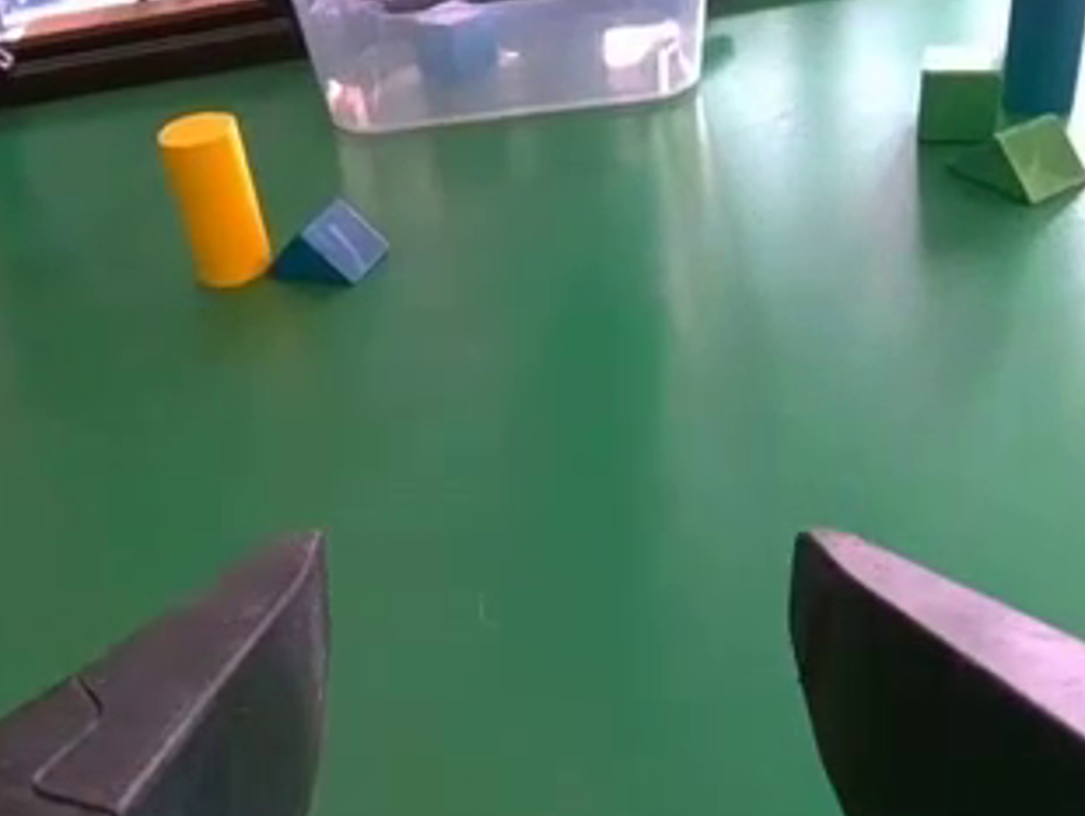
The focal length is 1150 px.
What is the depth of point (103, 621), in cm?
31.2
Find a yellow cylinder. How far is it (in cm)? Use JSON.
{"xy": [201, 145], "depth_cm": 42.0}
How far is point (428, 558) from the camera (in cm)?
31.6
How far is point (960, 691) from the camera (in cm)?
7.7
